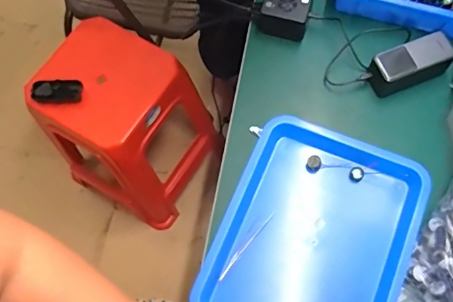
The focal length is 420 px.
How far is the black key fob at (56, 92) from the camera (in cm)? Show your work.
Edges: (30, 91), (83, 91)
Real span ≈ 12.0 cm
Apparent span = 83 − 30 = 53 px
Depth = focal length × real span / apparent span = 420 × 12.0 / 53 = 95.1 cm
